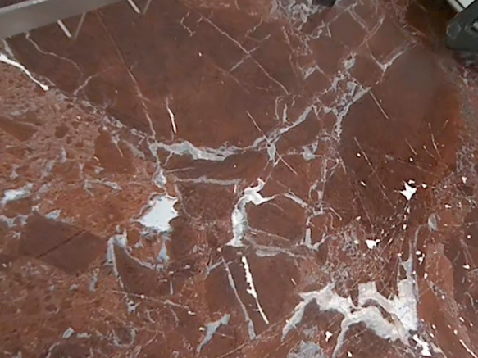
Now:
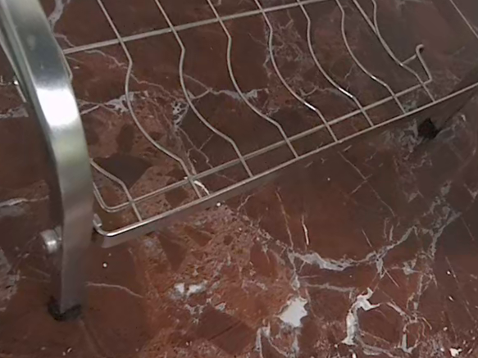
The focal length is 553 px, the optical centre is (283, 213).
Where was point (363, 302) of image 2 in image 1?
[253, 195]
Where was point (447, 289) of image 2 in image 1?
[358, 173]
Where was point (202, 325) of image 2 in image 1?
[27, 240]
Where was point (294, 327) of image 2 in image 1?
[161, 231]
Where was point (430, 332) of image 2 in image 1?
[340, 223]
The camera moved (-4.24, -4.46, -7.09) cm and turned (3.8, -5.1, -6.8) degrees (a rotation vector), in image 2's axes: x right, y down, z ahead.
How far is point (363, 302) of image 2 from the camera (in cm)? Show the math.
Match in image 1: (253, 195)
Lens distortion: small, but non-square pixels can throw off triangulation
Depth by eye ≈ 36.2 cm
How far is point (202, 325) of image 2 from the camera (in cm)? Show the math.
Match in image 1: (27, 240)
Lens distortion: small, but non-square pixels can throw off triangulation
Depth by eye ≈ 31.1 cm
